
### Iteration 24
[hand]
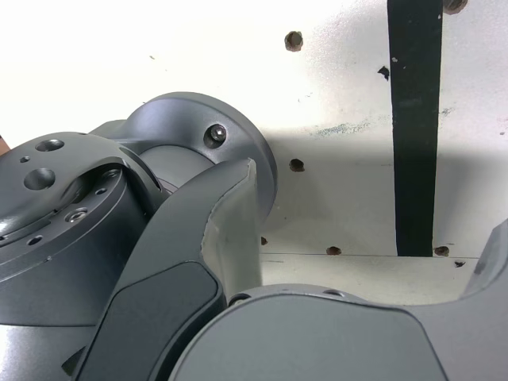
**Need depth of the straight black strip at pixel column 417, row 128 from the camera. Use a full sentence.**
The straight black strip at pixel column 417, row 128 appears at a camera distance of 15.1 centimetres.

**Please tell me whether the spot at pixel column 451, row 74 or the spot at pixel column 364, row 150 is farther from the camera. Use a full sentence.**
Ranking the spot at pixel column 451, row 74 and the spot at pixel column 364, row 150 by depth, the farther comes out as the spot at pixel column 364, row 150.


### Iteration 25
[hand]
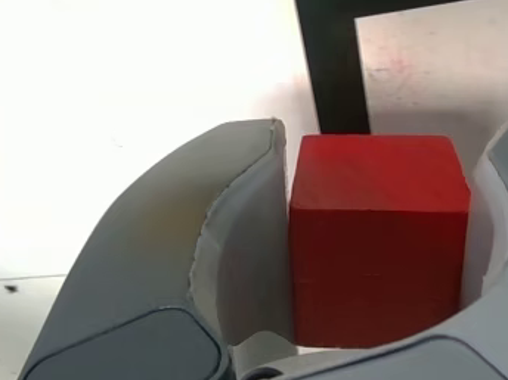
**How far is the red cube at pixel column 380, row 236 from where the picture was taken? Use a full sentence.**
The scene depth at the red cube at pixel column 380, row 236 is 11.7 centimetres.

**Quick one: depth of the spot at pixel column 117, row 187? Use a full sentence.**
From the viewpoint of this photo, the spot at pixel column 117, row 187 is 23.2 centimetres away.

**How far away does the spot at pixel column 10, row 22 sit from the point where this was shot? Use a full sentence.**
The depth of the spot at pixel column 10, row 22 is 20.2 centimetres.


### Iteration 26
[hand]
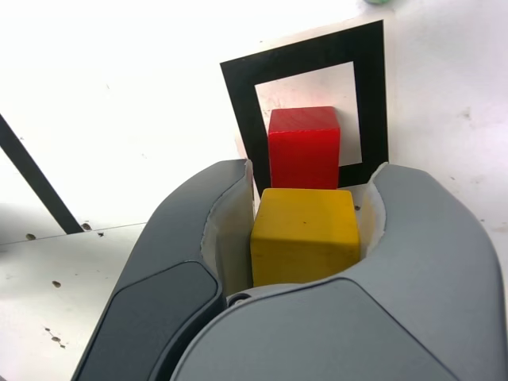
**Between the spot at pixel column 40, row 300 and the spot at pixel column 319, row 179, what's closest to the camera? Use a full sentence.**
Looking at the spot at pixel column 40, row 300 and the spot at pixel column 319, row 179, what sits nearer the lens is the spot at pixel column 319, row 179.

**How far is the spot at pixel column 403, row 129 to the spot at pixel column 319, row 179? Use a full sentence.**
The spot at pixel column 403, row 129 and the spot at pixel column 319, row 179 are 7.2 centimetres apart.

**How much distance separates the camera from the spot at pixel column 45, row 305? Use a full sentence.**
The distance from the camera to the spot at pixel column 45, row 305 is 35.7 centimetres.

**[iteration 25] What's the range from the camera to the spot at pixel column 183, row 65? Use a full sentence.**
From where the picture was taken, the spot at pixel column 183, row 65 is about 20.0 centimetres away.

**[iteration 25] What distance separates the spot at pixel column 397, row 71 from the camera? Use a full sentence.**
Looking through the camera, the spot at pixel column 397, row 71 is about 18.8 centimetres away.


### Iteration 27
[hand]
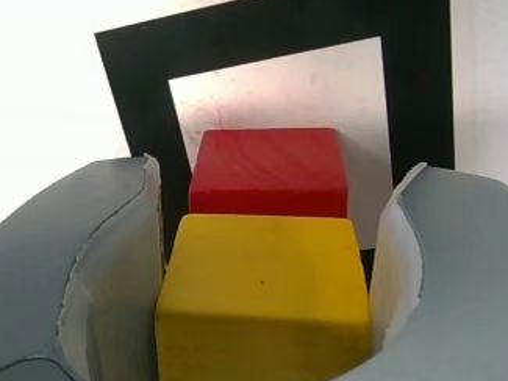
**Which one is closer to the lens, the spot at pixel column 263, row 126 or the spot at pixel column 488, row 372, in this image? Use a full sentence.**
Of the spot at pixel column 263, row 126 and the spot at pixel column 488, row 372, the one in front from the camera's view is the spot at pixel column 488, row 372.


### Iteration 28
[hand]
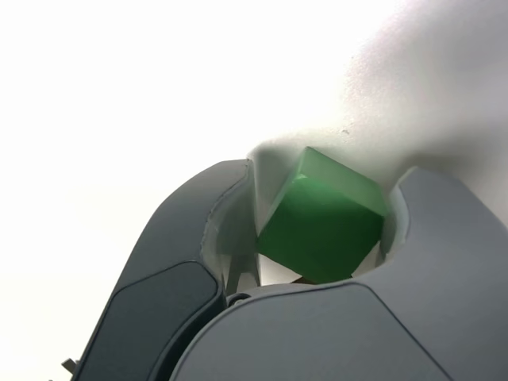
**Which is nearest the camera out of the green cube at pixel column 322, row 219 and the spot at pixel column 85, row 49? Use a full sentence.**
When the green cube at pixel column 322, row 219 and the spot at pixel column 85, row 49 are compared by distance to the camera, the closer is the green cube at pixel column 322, row 219.

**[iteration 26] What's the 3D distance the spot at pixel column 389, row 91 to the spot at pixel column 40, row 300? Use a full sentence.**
Measured in 3D, the distance from the spot at pixel column 389, row 91 to the spot at pixel column 40, row 300 is 41.1 centimetres.

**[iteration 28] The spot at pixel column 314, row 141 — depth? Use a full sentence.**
The depth of the spot at pixel column 314, row 141 is 14.4 centimetres.

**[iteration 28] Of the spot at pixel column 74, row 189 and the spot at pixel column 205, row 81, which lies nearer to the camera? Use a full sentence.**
When the spot at pixel column 74, row 189 and the spot at pixel column 205, row 81 are compared by distance to the camera, the closer is the spot at pixel column 205, row 81.

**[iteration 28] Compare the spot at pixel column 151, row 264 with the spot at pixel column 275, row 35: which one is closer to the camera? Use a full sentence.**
Between the spot at pixel column 275, row 35 and the spot at pixel column 151, row 264, the nearer to the camera turns out to be the spot at pixel column 151, row 264.

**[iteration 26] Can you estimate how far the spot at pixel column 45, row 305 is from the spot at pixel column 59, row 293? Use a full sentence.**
Going straight from the spot at pixel column 59, row 293 to the spot at pixel column 45, row 305 covers 3.6 centimetres.

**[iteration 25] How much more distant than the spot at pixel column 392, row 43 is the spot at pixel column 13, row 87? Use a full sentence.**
The distance from the camera to the spot at pixel column 13, row 87 minus the distance to the spot at pixel column 392, row 43 comes out to 3.2 centimetres.

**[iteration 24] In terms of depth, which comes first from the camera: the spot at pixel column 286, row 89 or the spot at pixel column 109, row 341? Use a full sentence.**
Comparing the spot at pixel column 286, row 89 and the spot at pixel column 109, row 341, the smaller distance from the camera belongs to the spot at pixel column 109, row 341.

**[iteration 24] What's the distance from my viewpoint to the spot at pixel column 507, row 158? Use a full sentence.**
The range from the camera to the spot at pixel column 507, row 158 is 14.7 centimetres.

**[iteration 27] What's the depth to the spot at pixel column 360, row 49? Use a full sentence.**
The spot at pixel column 360, row 49 lies at roughly 17.9 centimetres from the camera.

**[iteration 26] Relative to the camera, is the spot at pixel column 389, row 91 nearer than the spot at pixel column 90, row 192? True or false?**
True.

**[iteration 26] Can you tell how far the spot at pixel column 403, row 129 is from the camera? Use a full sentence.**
The estimated depth of the spot at pixel column 403, row 129 from the camera is 20.5 centimetres.

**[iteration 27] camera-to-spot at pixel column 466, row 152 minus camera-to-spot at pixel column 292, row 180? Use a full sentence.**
How much farther the spot at pixel column 466, row 152 is than the spot at pixel column 292, row 180 from the camera: 3.4 centimetres.

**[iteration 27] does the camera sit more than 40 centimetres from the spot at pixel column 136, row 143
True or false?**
False.

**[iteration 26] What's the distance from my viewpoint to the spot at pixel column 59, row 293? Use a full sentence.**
The z-distance from the camera to the spot at pixel column 59, row 293 is 34.2 centimetres.

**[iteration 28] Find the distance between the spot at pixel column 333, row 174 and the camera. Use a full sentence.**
The range from the camera to the spot at pixel column 333, row 174 is 12.5 centimetres.

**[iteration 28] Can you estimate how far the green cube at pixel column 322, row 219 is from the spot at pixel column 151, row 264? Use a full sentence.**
The actual distance between the spot at pixel column 151, row 264 and the green cube at pixel column 322, row 219 is close to 6.4 centimetres.

